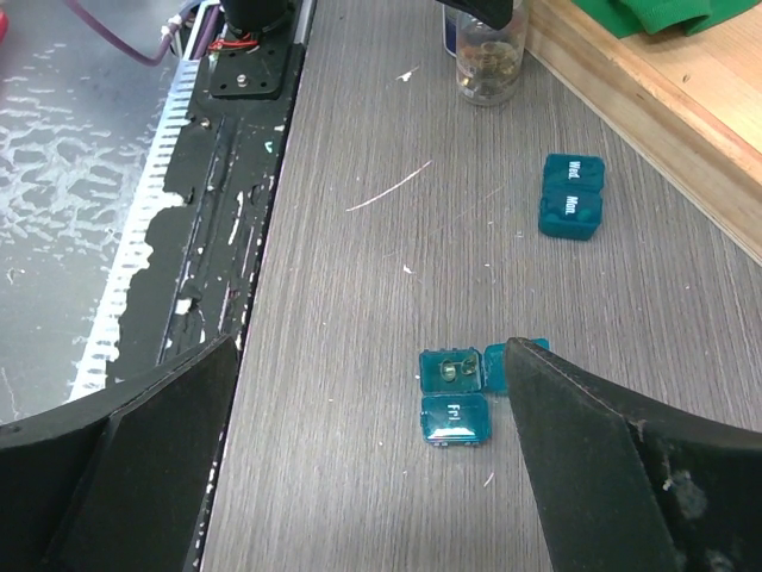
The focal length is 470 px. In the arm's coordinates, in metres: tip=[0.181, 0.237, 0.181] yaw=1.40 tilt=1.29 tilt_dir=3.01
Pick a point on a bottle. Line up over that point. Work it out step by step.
Bottle: pixel (491, 54)
Going straight down, the gripper lands at: (400, 424)
Offset right in the picture: about 0.076 m
Offset up in the picture: about 0.257 m
Picture right, in the arm's axes = (cos(yaw), sin(yaw)) = (cos(1.40), sin(1.40)) = (0.170, 0.985)
Picture up, in the arm's axes = (-sin(yaw), cos(yaw)) = (-0.985, 0.170)
Move = offset right * picture right + offset up * picture up = 0.076 * (0.170, 0.985) + 0.257 * (-0.985, 0.170) = (-0.240, 0.119) m
New position = tip + move = (0.181, 0.237) + (-0.240, 0.119) = (-0.059, 0.356) m
Distance to move = sqrt((-0.240)^2 + 0.119^2) = 0.268 m
Lined up before the move (within 0.02 m)? 0.268 >= 0.02, so no
